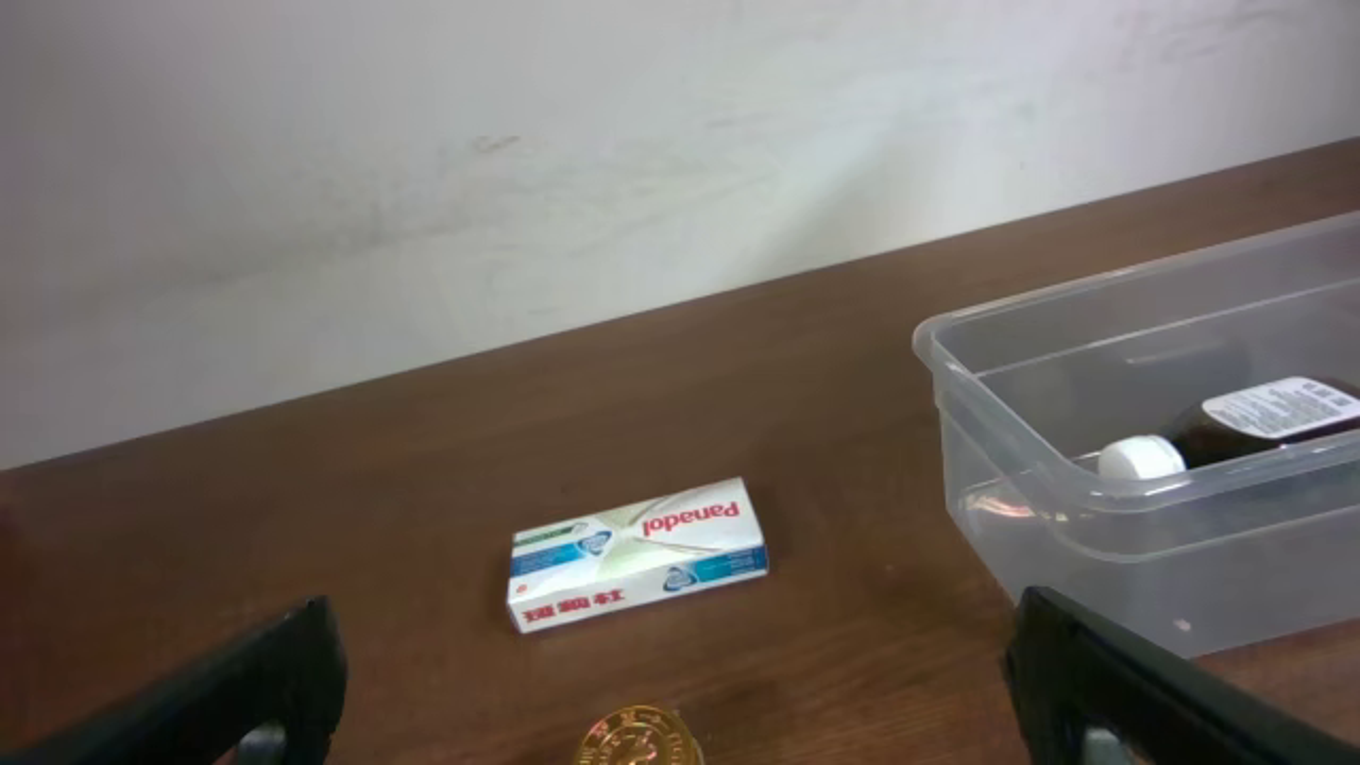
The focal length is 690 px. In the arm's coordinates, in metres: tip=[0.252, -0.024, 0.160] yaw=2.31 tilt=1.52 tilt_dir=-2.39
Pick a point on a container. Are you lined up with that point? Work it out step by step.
Container: at (1205, 553)
Where the gripper would land if lowered straight down: below the picture
Offset right in the picture ≈ 0.150 m
Offset up in the picture ≈ 0.099 m
Picture right, in the arm's axes = (cos(yaw), sin(yaw)) = (cos(2.31), sin(2.31)) = (-0.674, 0.739)
Picture up, in the arm's axes = (-sin(yaw), cos(yaw)) = (-0.739, -0.674)
Move = offset right * picture right + offset up * picture up = 0.150 * (-0.674, 0.739) + 0.099 * (-0.739, -0.674) = (-0.174, 0.044) m
Goal = tip + move = (0.252, -0.024) + (-0.174, 0.044) = (0.078, 0.020) m
Length of the move = sqrt((-0.174)^2 + 0.044^2) = 0.179 m
Lined up (within 0.02 m)? 0.179 >= 0.02, so no
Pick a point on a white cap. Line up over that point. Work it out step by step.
White cap: at (1140, 457)
Where the gripper would land if lowered straight down: below the picture
Offset right in the picture ≈ 0.170 m
Offset up in the picture ≈ 0.169 m
Picture right, in the arm's axes = (cos(yaw), sin(yaw)) = (cos(2.31), sin(2.31)) = (-0.674, 0.739)
Picture up, in the arm's axes = (-sin(yaw), cos(yaw)) = (-0.739, -0.674)
Move = offset right * picture right + offset up * picture up = 0.170 * (-0.674, 0.739) + 0.169 * (-0.739, -0.674) = (-0.239, 0.012) m
Goal = tip + move = (0.252, -0.024) + (-0.239, 0.012) = (0.013, -0.012) m
Length of the move = sqrt((-0.239)^2 + 0.012^2) = 0.239 m
Already lined up (within 0.02 m)? 0.239 >= 0.02, so no
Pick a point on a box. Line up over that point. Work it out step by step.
Box: at (664, 549)
Where the gripper would land if lowered straight down: below the picture
Offset right in the picture ≈ -0.037 m
Offset up in the picture ≈ 0.179 m
Picture right, in the arm's axes = (cos(yaw), sin(yaw)) = (cos(2.31), sin(2.31)) = (-0.674, 0.739)
Picture up, in the arm's axes = (-sin(yaw), cos(yaw)) = (-0.739, -0.674)
Move = offset right * picture right + offset up * picture up = -0.037 * (-0.674, 0.739) + 0.179 * (-0.739, -0.674) = (-0.107, -0.148) m
Goal = tip + move = (0.252, -0.024) + (-0.107, -0.148) = (0.145, -0.172) m
Length of the move = sqrt((-0.107)^2 + (-0.148)^2) = 0.183 m
Already lined up (within 0.02 m)? 0.183 >= 0.02, so no
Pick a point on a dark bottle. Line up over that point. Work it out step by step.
Dark bottle: at (1290, 411)
Where the gripper would land if lowered straight down: below the picture
Offset right in the picture ≈ 0.248 m
Offset up in the picture ≈ 0.192 m
Picture right, in the arm's axes = (cos(yaw), sin(yaw)) = (cos(2.31), sin(2.31)) = (-0.674, 0.739)
Picture up, in the arm's axes = (-sin(yaw), cos(yaw)) = (-0.739, -0.674)
Move = offset right * picture right + offset up * picture up = 0.248 * (-0.674, 0.739) + 0.192 * (-0.739, -0.674) = (-0.309, 0.054) m
Goal = tip + move = (0.252, -0.024) + (-0.309, 0.054) = (-0.057, 0.030) m
Length of the move = sqrt((-0.309)^2 + 0.054^2) = 0.314 m
Already lined up (within 0.02 m)? 0.314 >= 0.02, so no
